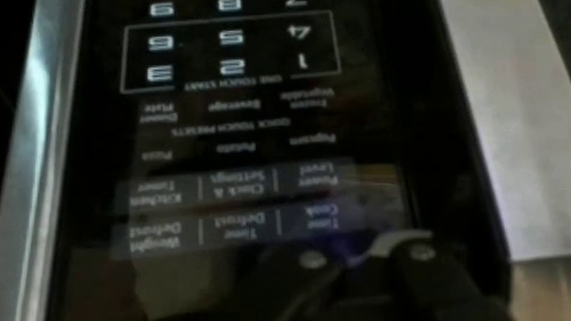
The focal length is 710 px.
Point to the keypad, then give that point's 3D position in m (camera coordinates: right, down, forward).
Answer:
(227,42), at (-0.016, -0.034, 0.207)

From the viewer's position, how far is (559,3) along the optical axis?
0.209 m

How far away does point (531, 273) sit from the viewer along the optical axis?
121 mm

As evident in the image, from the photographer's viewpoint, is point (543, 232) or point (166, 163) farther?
point (166, 163)

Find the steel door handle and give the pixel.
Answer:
(521, 61)

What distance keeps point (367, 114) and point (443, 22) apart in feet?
0.137

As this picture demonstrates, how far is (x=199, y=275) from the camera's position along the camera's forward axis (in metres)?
0.166

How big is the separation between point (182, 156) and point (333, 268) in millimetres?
77

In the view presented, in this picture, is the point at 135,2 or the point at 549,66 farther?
the point at 135,2

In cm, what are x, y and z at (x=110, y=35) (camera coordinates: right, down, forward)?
(-4.8, -3.5, 21.0)

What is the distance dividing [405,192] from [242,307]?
0.239 ft

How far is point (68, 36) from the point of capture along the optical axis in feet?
0.681

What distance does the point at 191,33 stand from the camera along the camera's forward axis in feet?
0.687

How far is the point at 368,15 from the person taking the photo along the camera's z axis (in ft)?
0.688

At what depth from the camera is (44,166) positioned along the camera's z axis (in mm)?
182

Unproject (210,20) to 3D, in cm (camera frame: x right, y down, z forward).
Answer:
(-2.1, -4.0, 21.1)

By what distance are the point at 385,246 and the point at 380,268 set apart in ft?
0.040

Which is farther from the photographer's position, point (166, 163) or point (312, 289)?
point (166, 163)

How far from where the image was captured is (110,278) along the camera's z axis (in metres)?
0.167
